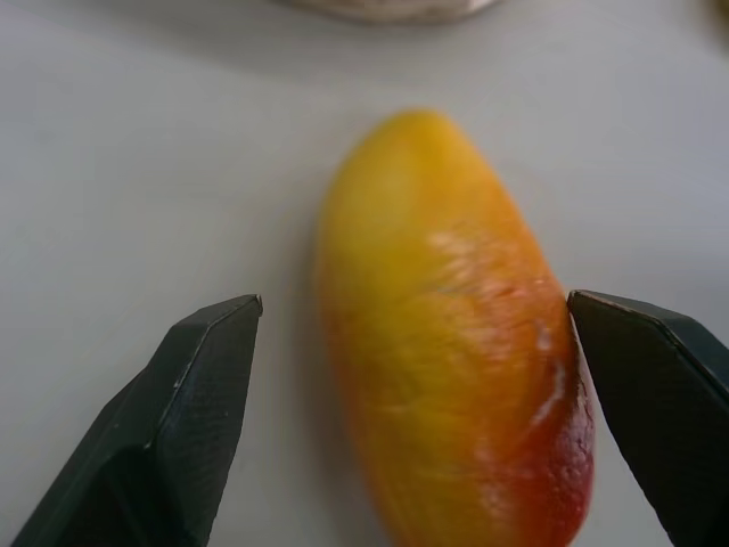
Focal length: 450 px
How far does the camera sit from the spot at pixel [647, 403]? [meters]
Somewhere near 0.072 m.
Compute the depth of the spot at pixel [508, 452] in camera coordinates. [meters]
Roughly 0.076 m.
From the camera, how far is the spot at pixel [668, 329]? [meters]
It's roughly 0.070 m from the lens.
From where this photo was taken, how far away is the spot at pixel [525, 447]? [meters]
0.077 m from the camera.
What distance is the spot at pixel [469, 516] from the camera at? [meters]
0.074 m, roughly.
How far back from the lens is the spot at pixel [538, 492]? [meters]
Close to 0.076 m.
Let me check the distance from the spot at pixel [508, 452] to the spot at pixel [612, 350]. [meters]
I'd say 0.026 m.
